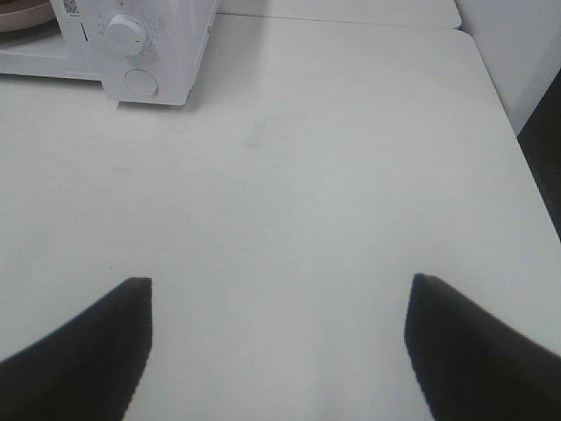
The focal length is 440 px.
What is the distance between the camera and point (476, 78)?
0.605 meters

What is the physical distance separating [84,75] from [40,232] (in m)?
0.186

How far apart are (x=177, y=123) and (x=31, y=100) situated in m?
0.184

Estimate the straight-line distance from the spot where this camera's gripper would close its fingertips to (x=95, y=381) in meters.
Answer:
0.050

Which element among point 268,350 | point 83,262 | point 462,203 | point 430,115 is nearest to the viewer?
point 268,350

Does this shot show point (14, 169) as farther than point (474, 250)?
Yes

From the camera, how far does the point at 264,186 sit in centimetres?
46.4

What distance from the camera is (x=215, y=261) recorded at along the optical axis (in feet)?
1.327

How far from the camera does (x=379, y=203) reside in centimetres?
45.5

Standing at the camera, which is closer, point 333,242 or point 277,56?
point 333,242

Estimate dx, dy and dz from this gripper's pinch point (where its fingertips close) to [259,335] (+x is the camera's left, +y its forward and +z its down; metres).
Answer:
(0.018, 0.241, 0.086)

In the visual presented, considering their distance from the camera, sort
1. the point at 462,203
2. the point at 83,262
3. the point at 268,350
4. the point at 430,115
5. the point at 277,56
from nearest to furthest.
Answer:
the point at 268,350
the point at 83,262
the point at 462,203
the point at 430,115
the point at 277,56

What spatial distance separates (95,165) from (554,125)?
539mm

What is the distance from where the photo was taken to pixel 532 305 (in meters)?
0.388

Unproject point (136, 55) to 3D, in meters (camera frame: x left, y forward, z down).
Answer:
(0.153, 0.468, -0.146)

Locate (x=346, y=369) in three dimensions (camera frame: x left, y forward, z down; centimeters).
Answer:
(-5.2, 34.6, 13.9)

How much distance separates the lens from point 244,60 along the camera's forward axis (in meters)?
0.610

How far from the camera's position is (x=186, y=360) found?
1.140 ft

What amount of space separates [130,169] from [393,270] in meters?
0.291

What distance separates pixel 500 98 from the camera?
0.581m

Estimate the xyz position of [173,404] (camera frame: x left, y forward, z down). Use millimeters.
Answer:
(79, 327, 157)

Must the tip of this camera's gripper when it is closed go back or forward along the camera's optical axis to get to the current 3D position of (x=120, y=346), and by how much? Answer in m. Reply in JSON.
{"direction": "back", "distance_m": 0.024}

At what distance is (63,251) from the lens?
40.6cm

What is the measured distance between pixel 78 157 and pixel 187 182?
0.414 ft

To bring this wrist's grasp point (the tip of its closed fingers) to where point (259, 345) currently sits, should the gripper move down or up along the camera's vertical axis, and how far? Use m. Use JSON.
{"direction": "down", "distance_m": 0.092}

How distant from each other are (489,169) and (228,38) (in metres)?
0.399

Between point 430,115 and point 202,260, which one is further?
point 430,115
